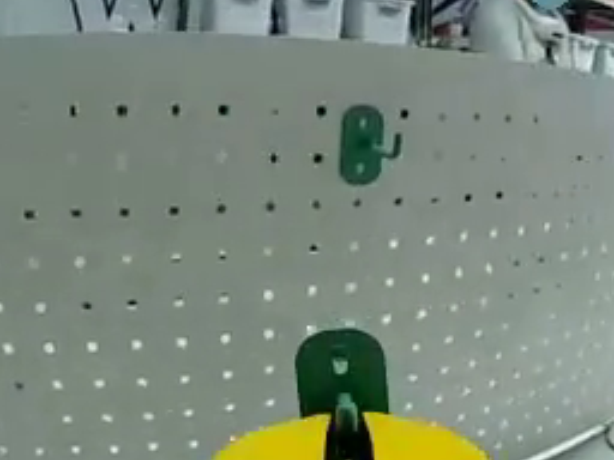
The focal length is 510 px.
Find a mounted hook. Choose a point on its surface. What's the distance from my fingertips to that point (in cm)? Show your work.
Where the fingertips would meet: at (330, 373), depth ≈ 12.4 cm
Mounted hook: at (363, 147), depth ≈ 28.1 cm
Forward = object depth - fingertip depth = 28.1 - 12.4 = 15.7 cm
Right of the fingertips ≈ 1.5 cm
Down from the fingertips ≈ -6.7 cm
Straight-line distance = √(forward² + right² + down²) = √(15.7² + 1.5² + (-6.7)²) = 17.1 cm
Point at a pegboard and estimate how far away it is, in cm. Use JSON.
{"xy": [49, 283], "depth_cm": 23.2}
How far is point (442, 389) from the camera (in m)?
0.346
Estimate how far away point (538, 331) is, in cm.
37.3
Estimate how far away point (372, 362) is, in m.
0.130
